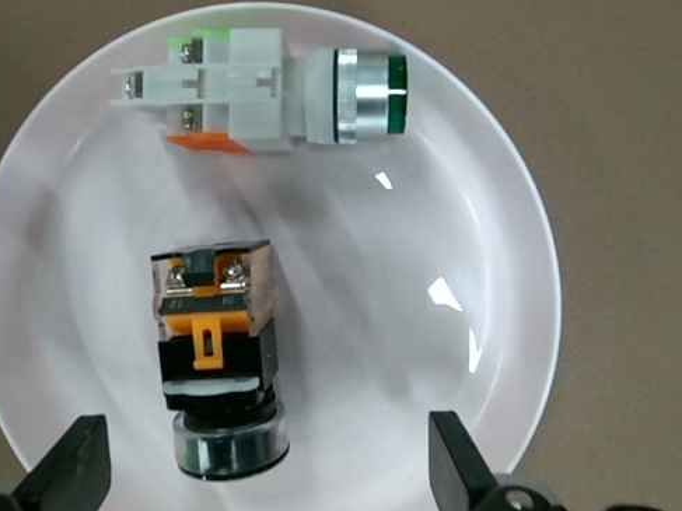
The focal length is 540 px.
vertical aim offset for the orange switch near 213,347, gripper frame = Up: 3 cm.
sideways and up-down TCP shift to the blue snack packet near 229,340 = No blue snack packet visible.
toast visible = No.
